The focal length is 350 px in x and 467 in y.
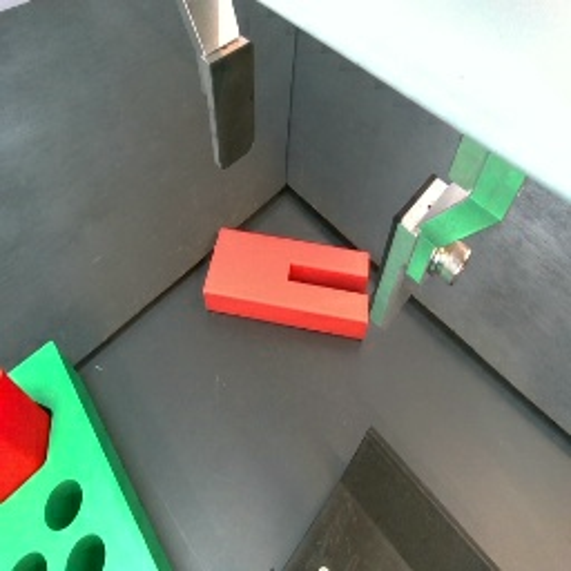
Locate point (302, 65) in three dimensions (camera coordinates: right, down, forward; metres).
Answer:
(0.027, -0.192, 0.400)

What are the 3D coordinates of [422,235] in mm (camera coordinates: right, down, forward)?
(48, -13, 117)

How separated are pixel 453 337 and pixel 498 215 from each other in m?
0.256

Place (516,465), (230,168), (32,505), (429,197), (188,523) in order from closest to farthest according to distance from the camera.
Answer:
(429,197), (32,505), (188,523), (516,465), (230,168)

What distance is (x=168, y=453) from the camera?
275 millimetres

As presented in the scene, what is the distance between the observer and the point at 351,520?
24.8 centimetres

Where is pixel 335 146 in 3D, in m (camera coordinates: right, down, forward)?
(0.061, -0.115, 0.377)

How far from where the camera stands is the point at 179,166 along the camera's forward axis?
1.117 ft

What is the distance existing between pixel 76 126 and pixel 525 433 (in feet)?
1.382

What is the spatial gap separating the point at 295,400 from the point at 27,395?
191 millimetres

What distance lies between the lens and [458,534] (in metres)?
0.218

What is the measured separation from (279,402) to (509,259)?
216 millimetres

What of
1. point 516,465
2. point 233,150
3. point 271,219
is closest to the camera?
point 233,150

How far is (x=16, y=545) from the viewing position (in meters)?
0.202

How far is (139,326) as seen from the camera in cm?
32.8

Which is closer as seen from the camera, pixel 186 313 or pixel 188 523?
pixel 188 523

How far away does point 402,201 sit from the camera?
340mm

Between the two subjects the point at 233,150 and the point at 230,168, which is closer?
the point at 233,150

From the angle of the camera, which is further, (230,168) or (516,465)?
(230,168)

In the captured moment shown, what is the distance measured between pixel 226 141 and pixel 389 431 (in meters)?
0.213

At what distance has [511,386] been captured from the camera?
0.303 meters

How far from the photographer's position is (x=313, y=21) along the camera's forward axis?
0.222 feet

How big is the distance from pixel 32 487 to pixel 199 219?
0.700 ft
